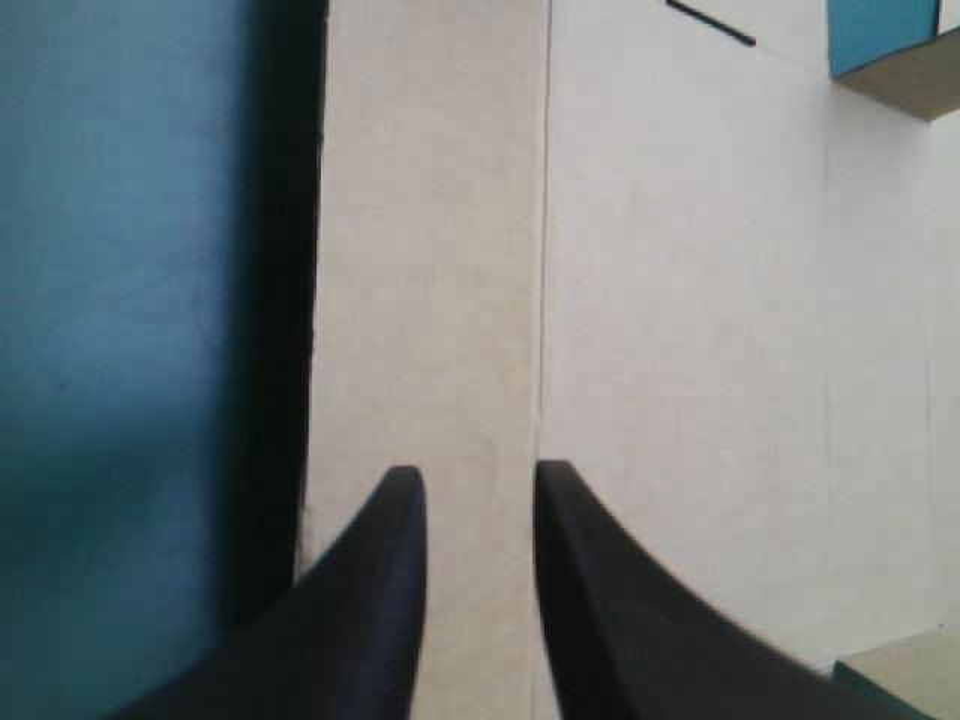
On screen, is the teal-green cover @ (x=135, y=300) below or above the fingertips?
above
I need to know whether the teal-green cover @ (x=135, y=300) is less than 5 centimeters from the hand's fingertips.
no
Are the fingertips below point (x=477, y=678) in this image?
no
